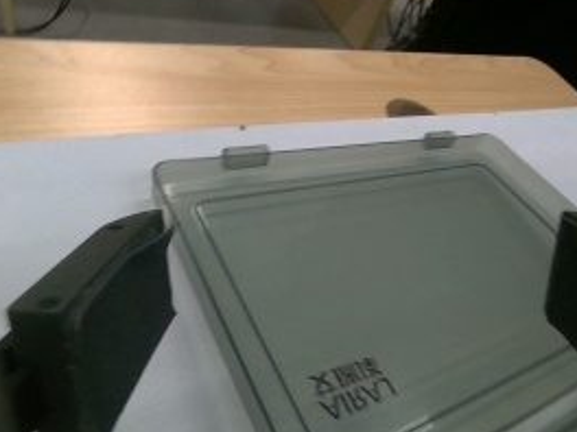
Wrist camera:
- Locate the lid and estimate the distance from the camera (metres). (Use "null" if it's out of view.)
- 372,284, 0.198 m
